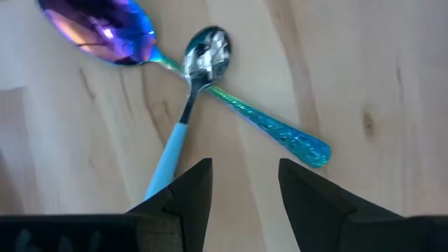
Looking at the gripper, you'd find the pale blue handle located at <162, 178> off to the left in this shot.
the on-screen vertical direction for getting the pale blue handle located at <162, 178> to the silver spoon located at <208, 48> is up
